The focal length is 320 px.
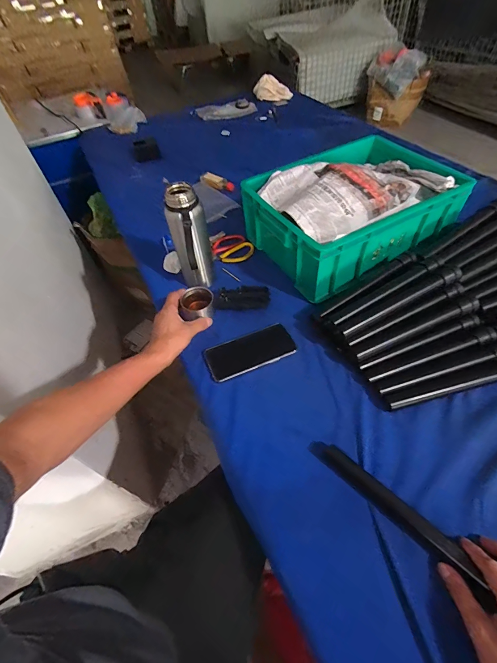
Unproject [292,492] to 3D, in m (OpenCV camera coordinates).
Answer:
(0.065, 0.234, 0.462)

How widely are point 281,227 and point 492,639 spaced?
622 mm

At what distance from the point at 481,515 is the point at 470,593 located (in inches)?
4.09

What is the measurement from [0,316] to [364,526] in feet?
2.342

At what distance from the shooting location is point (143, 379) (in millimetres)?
510

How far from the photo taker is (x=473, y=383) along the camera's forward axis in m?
0.514

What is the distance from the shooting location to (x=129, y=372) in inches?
19.25

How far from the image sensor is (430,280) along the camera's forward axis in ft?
1.865

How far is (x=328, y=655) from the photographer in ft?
1.192

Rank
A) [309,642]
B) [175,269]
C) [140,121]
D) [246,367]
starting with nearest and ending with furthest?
[309,642] < [246,367] < [175,269] < [140,121]

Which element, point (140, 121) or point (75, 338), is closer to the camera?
point (75, 338)

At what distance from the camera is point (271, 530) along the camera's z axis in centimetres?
44.4

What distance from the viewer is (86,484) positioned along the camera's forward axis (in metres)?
0.750

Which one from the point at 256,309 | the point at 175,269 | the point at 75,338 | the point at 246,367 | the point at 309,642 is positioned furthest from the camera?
the point at 75,338

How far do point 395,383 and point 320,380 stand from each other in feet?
0.395

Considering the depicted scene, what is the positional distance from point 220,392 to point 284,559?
0.837 feet

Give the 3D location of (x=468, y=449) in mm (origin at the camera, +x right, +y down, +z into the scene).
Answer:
(318, 171, 461)

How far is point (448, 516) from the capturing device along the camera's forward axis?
410 mm

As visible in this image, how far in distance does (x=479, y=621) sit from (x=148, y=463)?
1059mm

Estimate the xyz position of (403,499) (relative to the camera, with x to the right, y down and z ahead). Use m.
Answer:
(0.207, 0.224, 0.423)

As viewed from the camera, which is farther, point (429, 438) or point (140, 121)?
point (140, 121)

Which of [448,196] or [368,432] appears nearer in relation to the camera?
[368,432]

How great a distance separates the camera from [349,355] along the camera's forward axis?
0.544m
